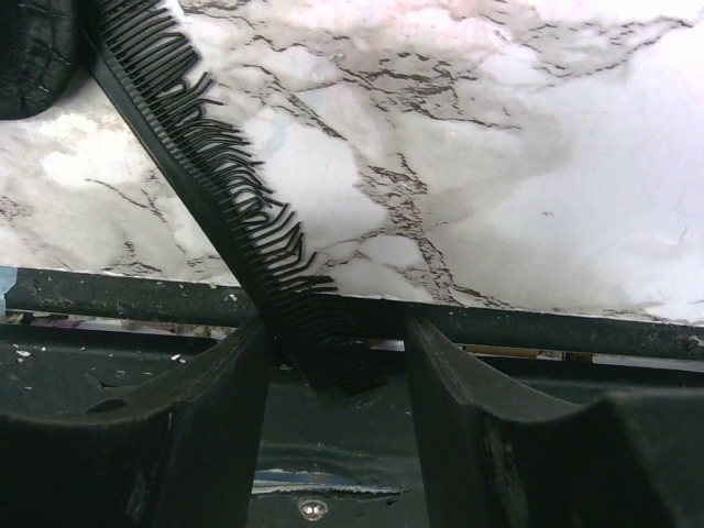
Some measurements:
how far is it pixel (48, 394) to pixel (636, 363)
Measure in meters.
0.212 meters
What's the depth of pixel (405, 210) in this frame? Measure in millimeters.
118 millimeters
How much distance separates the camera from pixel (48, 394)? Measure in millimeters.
154 millimeters
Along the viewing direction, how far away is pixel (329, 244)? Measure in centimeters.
12.3 centimeters
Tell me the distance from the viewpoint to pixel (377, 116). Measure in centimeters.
10.6 centimeters
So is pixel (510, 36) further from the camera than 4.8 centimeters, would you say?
yes
